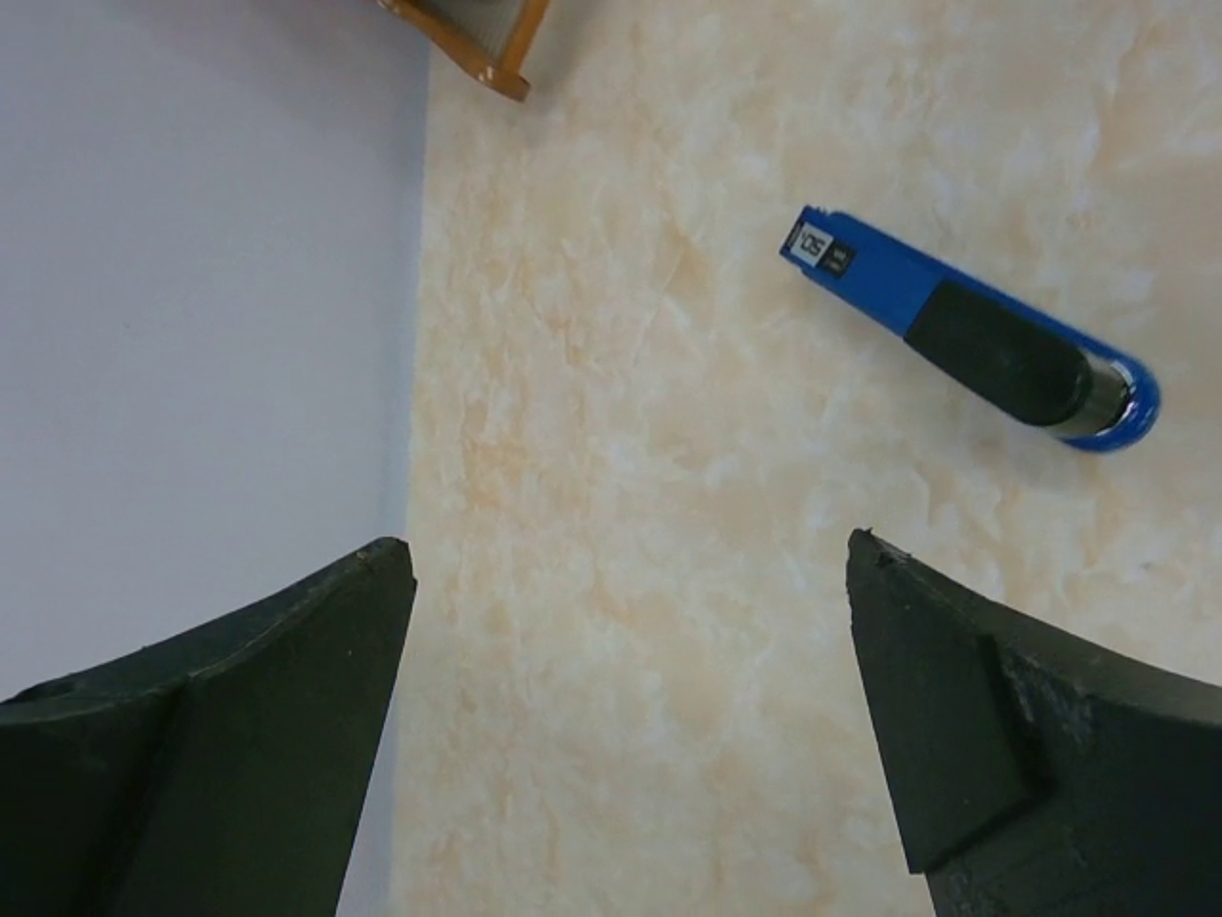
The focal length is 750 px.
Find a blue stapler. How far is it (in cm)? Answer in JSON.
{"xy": [1058, 381], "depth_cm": 22.2}
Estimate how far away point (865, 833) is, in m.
0.334
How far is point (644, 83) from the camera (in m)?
0.412
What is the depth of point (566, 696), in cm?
46.5
